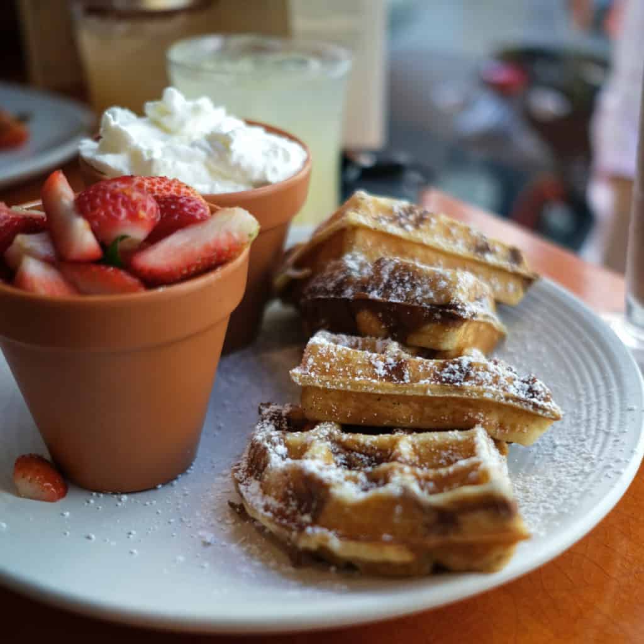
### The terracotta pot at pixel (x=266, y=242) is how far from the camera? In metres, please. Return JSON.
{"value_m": 0.429}

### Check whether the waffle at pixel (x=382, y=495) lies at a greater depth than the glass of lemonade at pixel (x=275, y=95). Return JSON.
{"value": false}

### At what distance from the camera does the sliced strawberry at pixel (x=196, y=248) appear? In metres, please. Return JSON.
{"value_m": 0.347}

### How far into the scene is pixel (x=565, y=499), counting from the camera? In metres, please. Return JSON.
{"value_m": 0.352}

